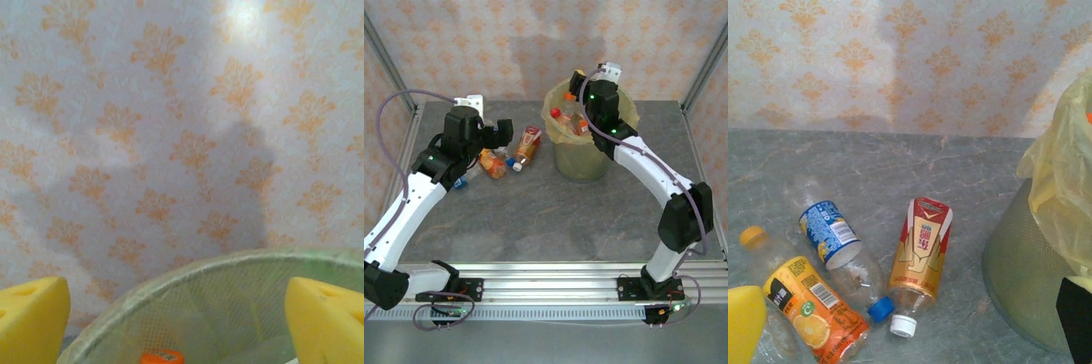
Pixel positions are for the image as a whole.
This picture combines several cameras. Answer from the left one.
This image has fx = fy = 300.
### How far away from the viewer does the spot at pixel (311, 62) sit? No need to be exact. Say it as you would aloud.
Thirteen inches.

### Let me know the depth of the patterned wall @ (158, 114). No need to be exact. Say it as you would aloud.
Fourteen inches.

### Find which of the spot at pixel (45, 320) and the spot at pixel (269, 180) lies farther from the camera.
The spot at pixel (269, 180).

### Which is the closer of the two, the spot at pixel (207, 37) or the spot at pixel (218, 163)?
The spot at pixel (207, 37).

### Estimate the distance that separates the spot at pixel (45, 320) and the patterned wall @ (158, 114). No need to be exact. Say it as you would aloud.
Eleven inches.

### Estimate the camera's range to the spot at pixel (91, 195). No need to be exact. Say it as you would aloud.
Sixteen inches.

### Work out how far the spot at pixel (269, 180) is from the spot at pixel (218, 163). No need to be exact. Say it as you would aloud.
Three inches.

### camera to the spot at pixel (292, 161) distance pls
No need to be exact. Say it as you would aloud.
Fifteen inches.

